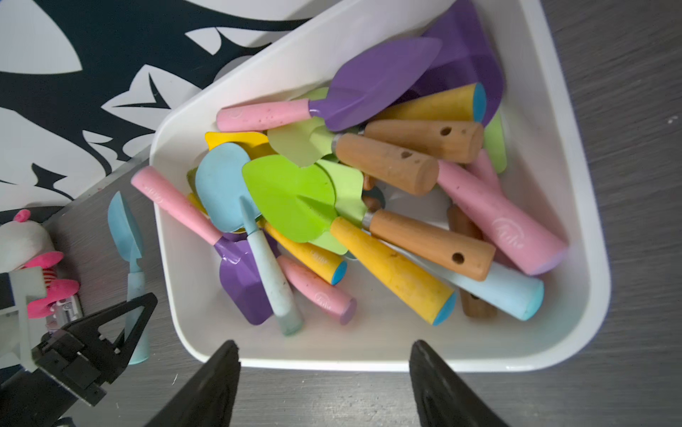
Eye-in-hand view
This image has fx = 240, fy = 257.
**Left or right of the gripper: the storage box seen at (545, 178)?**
Relative to the end effector, the storage box seen at (545, 178) falls on the right.

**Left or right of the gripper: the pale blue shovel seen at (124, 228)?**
Relative to the end effector, the pale blue shovel seen at (124, 228) falls on the left.

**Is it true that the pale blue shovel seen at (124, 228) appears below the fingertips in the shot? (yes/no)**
No.

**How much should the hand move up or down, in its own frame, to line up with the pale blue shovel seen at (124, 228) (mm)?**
The up/down offset of the pale blue shovel seen at (124, 228) from the tool axis, in the gripper's frame, is 60 millimetres down.

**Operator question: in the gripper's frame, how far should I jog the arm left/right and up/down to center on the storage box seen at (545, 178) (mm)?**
Aligning the claw with the storage box seen at (545, 178) in the gripper's frame takes 135 millimetres right and 40 millimetres up.

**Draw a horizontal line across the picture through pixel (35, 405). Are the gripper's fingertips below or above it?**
The gripper's fingertips appear above pixel (35, 405) in the picture.

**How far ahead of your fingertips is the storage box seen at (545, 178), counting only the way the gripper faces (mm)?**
The fingertips would draw even with the storage box seen at (545, 178) after a forward move of 81 millimetres.

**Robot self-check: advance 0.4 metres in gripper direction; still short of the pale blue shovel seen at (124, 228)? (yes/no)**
no

